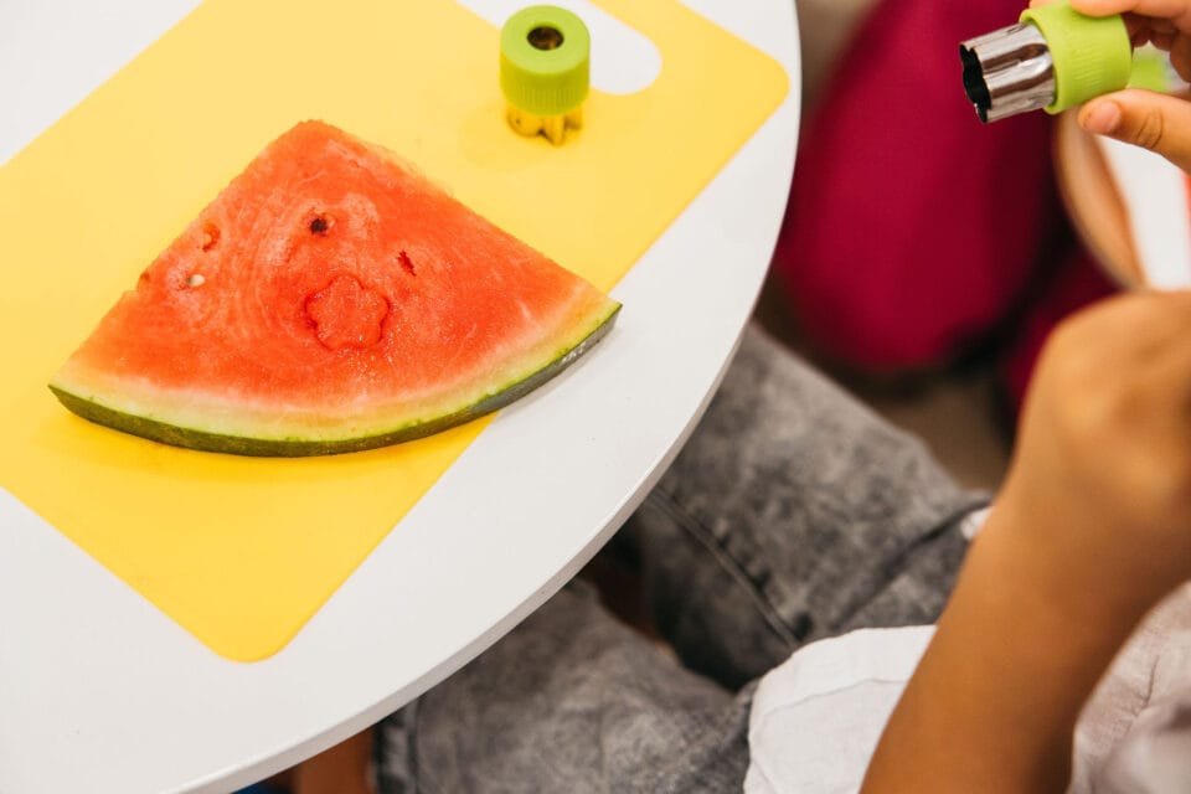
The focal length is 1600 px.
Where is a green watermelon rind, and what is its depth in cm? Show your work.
Location: (331, 446)
Opposite edges: (73, 411), (614, 321)
Size in the image = sqrt((614 - 73)^2 + (411 - 321)^2) = 548 px
True size ≈ 19.0 cm
Distance = focal length * true size / size in the image = 1600 * 19.0 / 548 = 55.5 cm
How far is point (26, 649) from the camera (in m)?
0.53
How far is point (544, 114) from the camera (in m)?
0.60
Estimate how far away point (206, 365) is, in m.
0.56
